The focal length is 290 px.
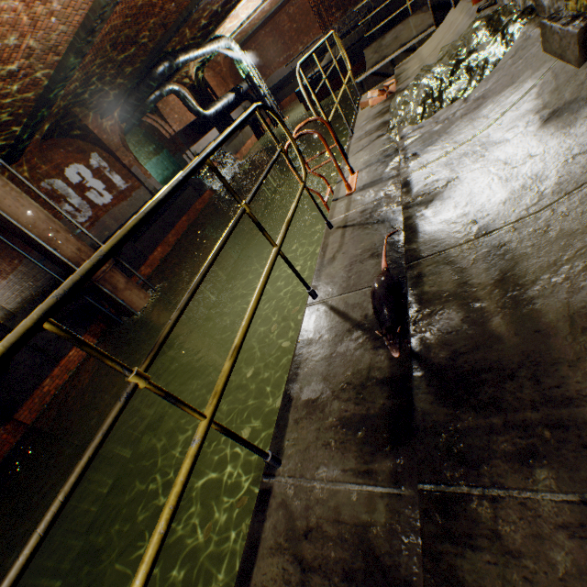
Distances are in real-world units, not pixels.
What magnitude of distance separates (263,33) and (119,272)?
2744cm

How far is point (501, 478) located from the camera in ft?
3.15

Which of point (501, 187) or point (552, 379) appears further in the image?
point (501, 187)

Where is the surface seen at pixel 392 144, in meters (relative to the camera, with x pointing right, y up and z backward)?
(1.24, 1.88, -3.70)

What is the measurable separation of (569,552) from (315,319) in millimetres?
1634

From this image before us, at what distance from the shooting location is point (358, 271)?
7.69 feet

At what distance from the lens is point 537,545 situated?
822mm

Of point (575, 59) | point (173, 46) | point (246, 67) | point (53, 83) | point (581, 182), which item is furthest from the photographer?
point (246, 67)

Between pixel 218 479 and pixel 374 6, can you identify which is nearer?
pixel 218 479

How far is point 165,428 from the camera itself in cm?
1034

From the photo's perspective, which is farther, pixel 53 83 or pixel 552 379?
pixel 53 83

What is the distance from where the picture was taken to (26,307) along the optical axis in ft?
56.6

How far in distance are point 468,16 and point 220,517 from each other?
11259mm

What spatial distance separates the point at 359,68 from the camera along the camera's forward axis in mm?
16016

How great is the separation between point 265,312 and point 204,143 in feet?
47.0

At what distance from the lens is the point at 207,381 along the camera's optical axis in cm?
1135

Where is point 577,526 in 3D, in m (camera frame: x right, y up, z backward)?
(0.77, -0.63, -0.80)

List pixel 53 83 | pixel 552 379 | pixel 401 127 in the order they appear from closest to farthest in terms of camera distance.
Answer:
pixel 552 379
pixel 401 127
pixel 53 83

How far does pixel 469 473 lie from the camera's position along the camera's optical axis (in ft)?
3.34

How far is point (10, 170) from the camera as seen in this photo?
7383 millimetres

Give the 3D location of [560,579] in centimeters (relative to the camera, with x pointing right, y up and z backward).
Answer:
(69, -74, -76)

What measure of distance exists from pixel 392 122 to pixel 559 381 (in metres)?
3.96

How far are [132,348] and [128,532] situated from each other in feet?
18.1
